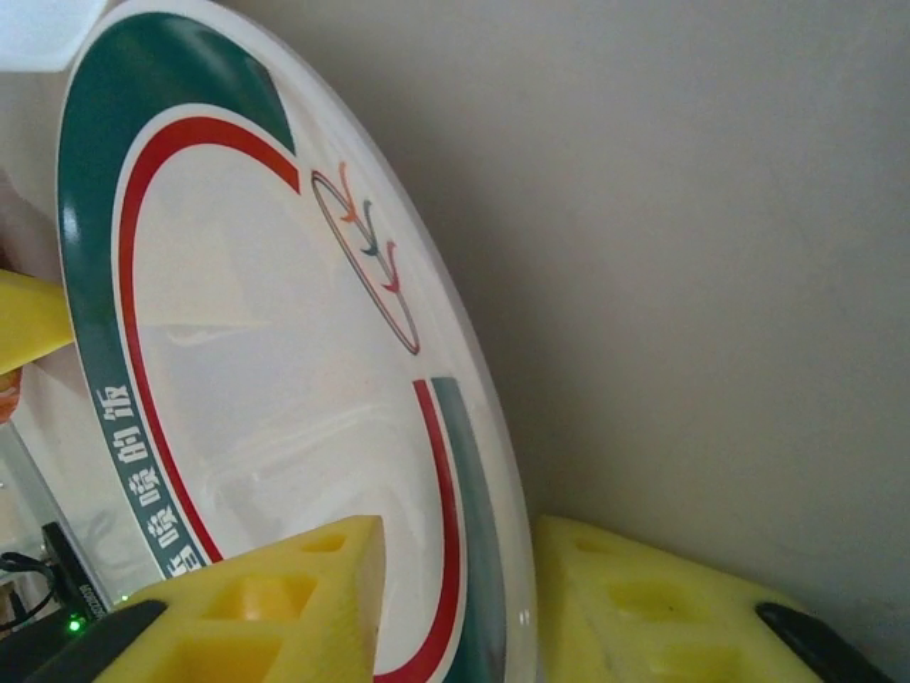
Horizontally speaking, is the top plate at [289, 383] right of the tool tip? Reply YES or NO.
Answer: NO
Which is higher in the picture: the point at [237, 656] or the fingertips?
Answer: the fingertips
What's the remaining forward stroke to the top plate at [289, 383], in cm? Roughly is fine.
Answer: 4 centimeters
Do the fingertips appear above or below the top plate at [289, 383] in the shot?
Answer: below
